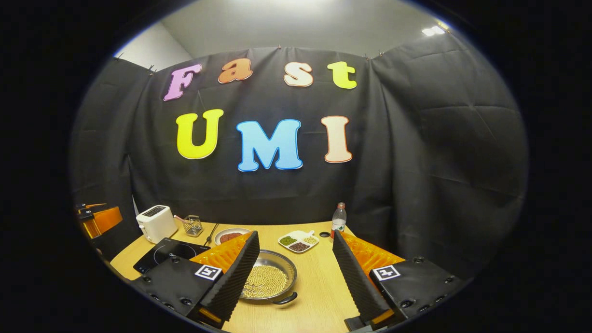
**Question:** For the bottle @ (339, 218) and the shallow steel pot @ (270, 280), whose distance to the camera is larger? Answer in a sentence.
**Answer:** The bottle is the more distant one.

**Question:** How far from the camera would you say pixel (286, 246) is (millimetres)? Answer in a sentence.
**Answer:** I'd estimate 595mm.

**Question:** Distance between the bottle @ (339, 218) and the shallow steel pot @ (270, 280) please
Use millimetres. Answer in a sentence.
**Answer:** That's roughly 398mm.

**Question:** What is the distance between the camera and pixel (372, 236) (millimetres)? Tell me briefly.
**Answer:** Approximately 883mm.

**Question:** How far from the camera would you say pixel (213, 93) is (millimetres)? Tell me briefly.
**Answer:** 764mm.

